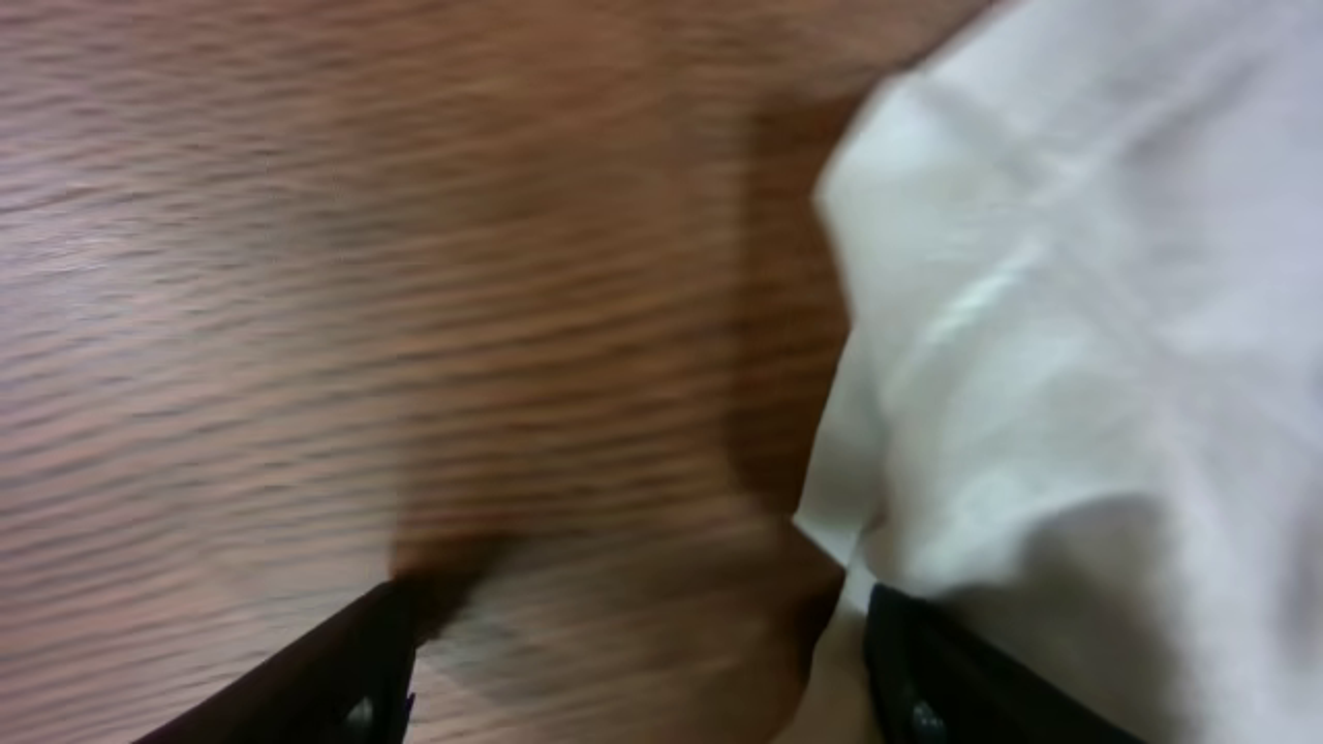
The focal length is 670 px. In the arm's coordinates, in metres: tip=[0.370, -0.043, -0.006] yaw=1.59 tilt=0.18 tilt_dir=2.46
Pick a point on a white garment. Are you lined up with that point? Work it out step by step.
White garment: pixel (1071, 187)
Spot straight below the gripper: (649, 592)
Gap right in the picture: about 0.055 m
Gap up in the picture: about 0.058 m
Picture right, in the arm's axes = (cos(yaw), sin(yaw)) = (cos(1.59), sin(1.59)) = (-0.019, 1.000)
Picture up, in the arm's axes = (-sin(yaw), cos(yaw)) = (-1.000, -0.019)
Move = gap right * picture right + gap up * picture up = 0.055 * (-0.019, 1.000) + 0.058 * (-1.000, -0.019) = (-0.059, 0.054) m
Target = tip + move = (0.370, -0.043) + (-0.059, 0.054) = (0.311, 0.011) m
Length of the move = sqrt((-0.059)^2 + 0.054^2) = 0.080 m
Lined up (within 0.02 m)? 0.080 >= 0.02, so no
